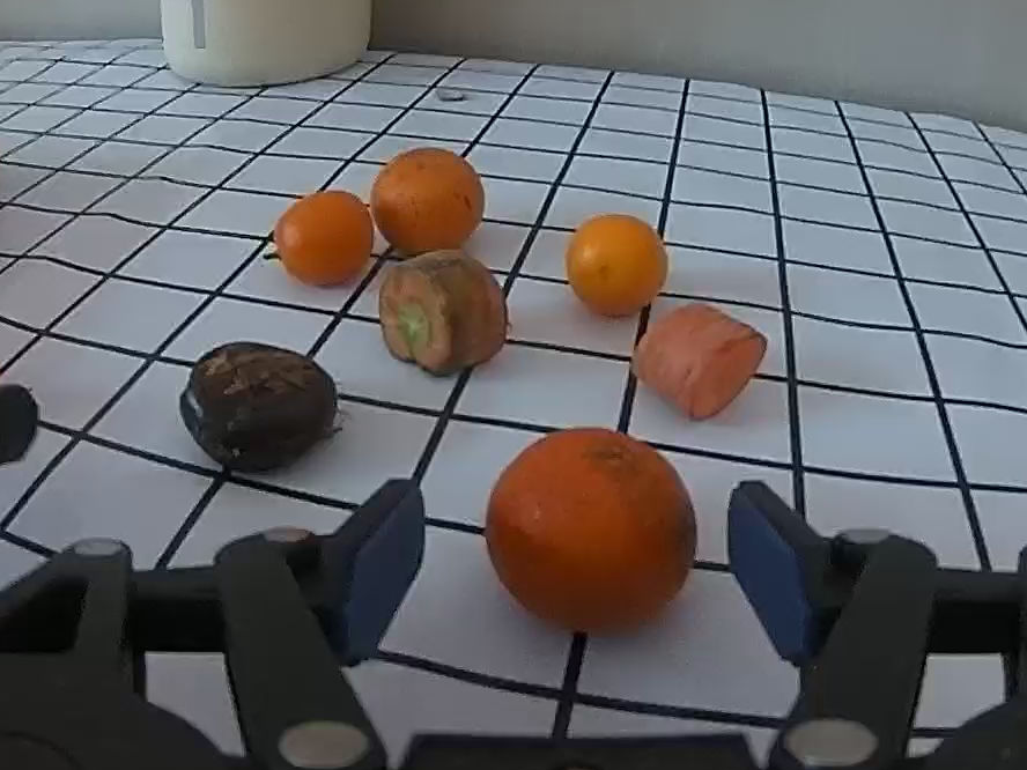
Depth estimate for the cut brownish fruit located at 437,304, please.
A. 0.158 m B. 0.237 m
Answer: B
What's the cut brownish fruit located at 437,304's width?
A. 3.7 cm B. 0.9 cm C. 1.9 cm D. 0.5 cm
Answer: A
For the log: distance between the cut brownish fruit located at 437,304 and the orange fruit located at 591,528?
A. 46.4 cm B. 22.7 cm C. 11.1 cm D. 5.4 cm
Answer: C
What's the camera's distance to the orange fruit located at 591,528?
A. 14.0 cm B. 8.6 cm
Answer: A
